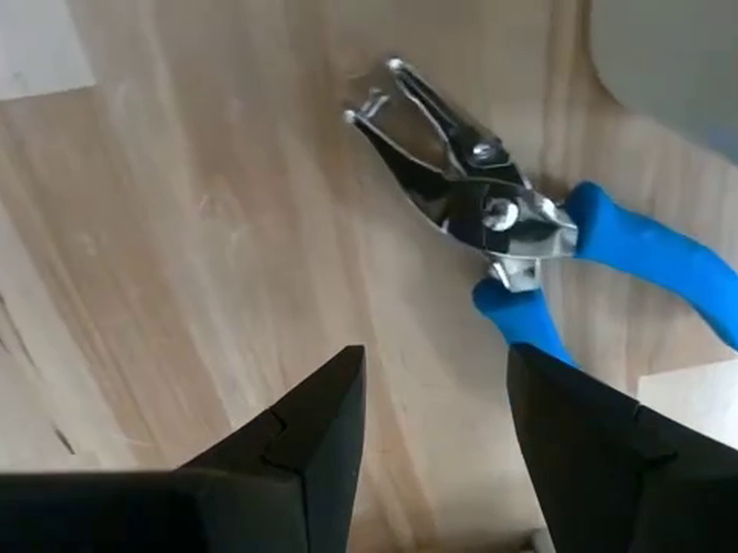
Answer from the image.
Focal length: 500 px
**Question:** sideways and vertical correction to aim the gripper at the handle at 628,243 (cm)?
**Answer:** 4.6 centimetres to the right, then 2.1 centimetres up

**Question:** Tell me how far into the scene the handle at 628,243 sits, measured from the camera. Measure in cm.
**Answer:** Approximately 12.1 centimetres

